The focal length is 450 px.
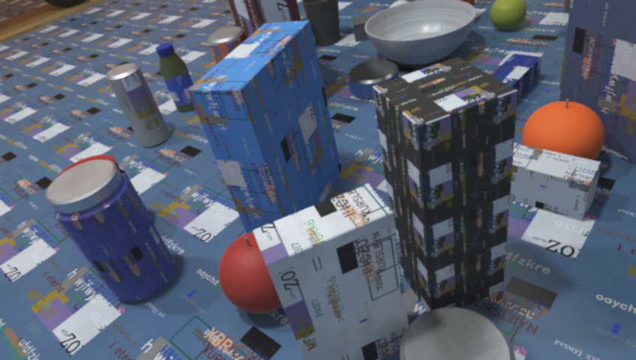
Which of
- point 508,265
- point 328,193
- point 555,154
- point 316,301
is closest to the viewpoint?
point 316,301

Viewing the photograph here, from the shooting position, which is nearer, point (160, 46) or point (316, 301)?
point (316, 301)

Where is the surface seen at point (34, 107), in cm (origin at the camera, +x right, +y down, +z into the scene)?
(-65.2, -16.7, 104.1)

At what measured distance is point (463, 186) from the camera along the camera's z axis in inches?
12.88

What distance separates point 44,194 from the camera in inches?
28.47

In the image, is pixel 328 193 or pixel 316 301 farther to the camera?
pixel 328 193

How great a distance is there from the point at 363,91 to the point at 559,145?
0.337 meters

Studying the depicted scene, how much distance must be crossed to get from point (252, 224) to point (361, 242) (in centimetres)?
22.4

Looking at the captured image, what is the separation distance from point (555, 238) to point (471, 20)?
0.441 metres

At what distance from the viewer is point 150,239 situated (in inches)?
18.83

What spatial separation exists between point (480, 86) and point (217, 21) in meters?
1.132

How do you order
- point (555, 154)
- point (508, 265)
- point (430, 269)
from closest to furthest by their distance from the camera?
point (430, 269)
point (508, 265)
point (555, 154)

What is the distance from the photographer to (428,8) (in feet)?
2.889

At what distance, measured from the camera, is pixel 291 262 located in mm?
292

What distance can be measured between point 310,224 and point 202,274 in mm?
254

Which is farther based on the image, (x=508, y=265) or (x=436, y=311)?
(x=508, y=265)

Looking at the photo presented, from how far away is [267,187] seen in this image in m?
0.453

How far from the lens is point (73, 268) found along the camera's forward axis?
567mm

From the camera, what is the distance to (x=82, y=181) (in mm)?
434

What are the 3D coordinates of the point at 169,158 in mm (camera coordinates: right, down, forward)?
(-242, -35, 734)

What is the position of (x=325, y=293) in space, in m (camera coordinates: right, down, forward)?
(0.005, 0.080, 0.319)

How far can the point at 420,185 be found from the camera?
12.50 inches

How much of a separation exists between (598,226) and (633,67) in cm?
16.9
